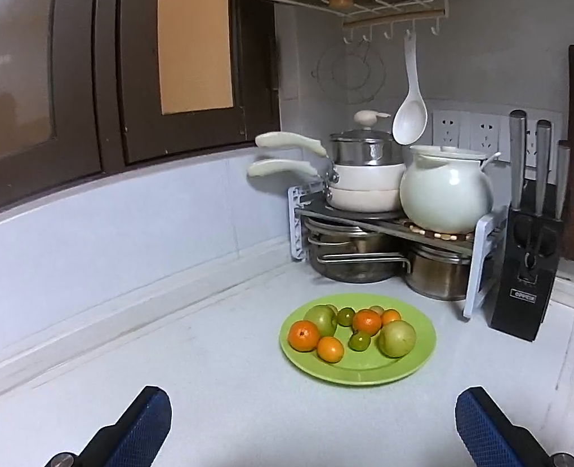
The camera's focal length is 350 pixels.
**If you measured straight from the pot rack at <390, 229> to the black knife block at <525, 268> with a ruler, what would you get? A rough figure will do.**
229 mm

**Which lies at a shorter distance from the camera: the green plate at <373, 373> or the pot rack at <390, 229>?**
the green plate

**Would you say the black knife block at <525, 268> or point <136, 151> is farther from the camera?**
point <136, 151>

